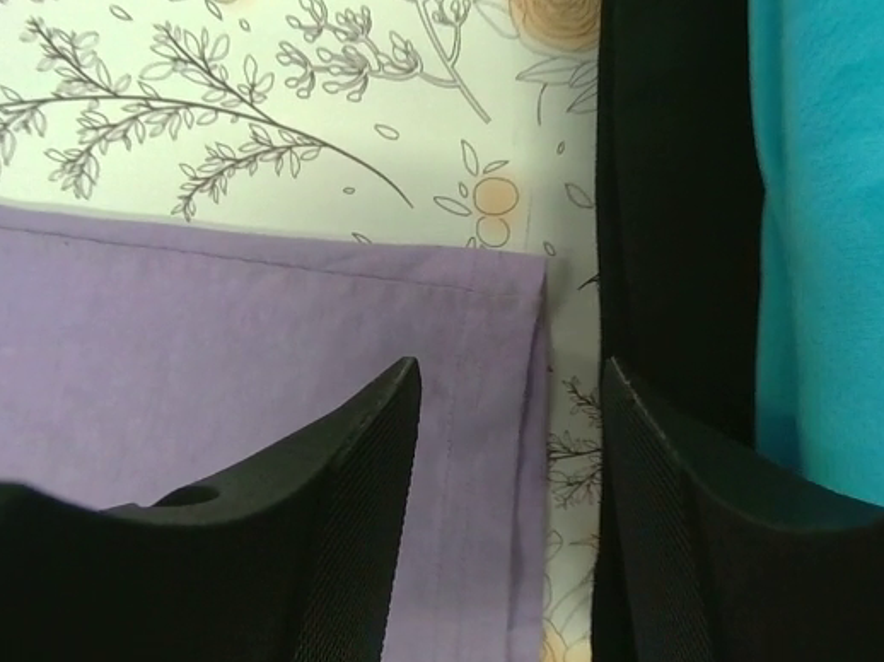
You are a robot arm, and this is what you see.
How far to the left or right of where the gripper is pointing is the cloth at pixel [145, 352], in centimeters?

9.9 cm left

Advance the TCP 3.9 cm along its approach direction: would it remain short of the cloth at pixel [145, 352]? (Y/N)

N

